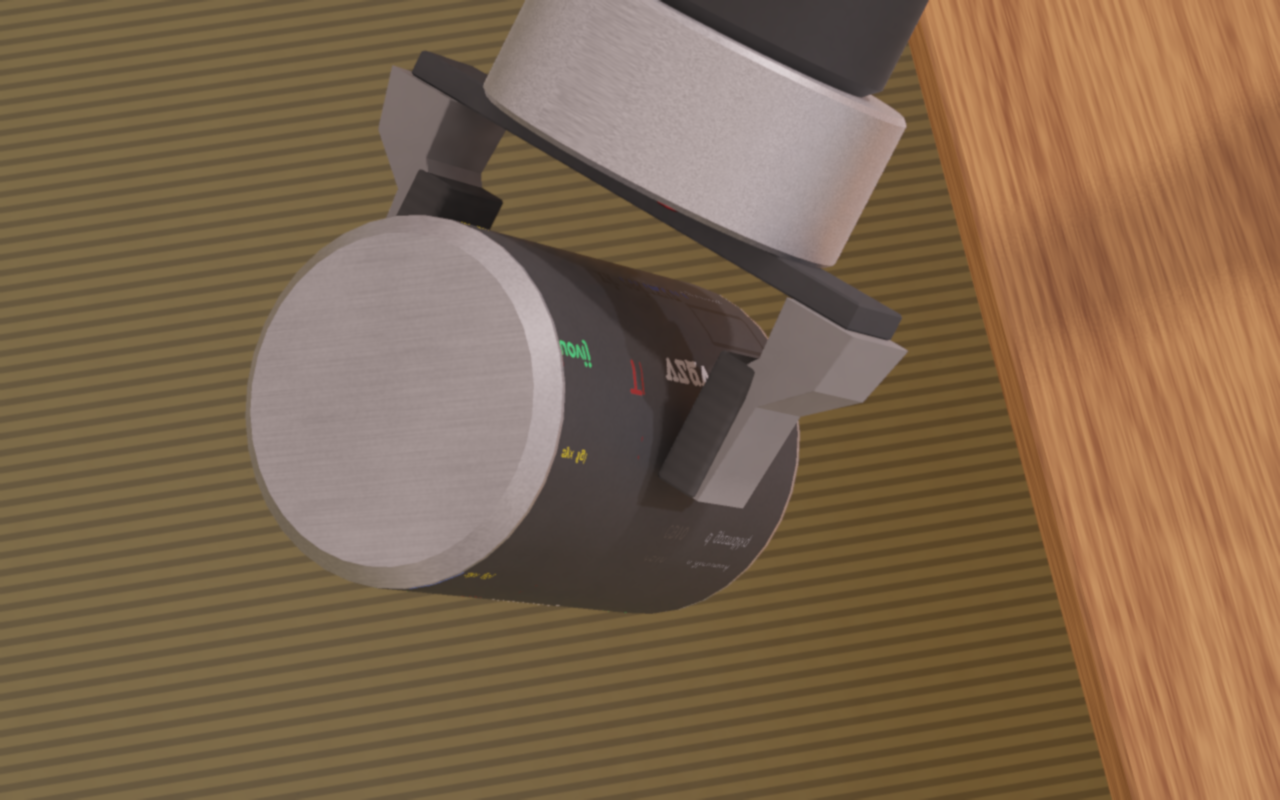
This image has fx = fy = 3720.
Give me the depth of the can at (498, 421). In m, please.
0.72 meters.
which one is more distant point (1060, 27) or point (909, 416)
Point (909, 416).
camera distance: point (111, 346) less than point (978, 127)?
No.
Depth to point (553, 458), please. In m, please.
0.71 meters.
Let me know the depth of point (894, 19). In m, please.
0.74 meters.
